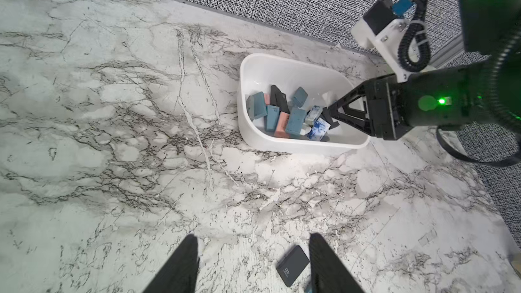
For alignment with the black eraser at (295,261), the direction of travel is right.
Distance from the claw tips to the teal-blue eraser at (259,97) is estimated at 30 centimetres.
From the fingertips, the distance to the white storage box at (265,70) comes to 34 centimetres.
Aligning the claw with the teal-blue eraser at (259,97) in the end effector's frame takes 2 centimetres right and 5 centimetres down.
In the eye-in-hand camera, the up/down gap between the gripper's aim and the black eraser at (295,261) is 20 centimetres down.
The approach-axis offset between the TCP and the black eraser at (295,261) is 12 centimetres.
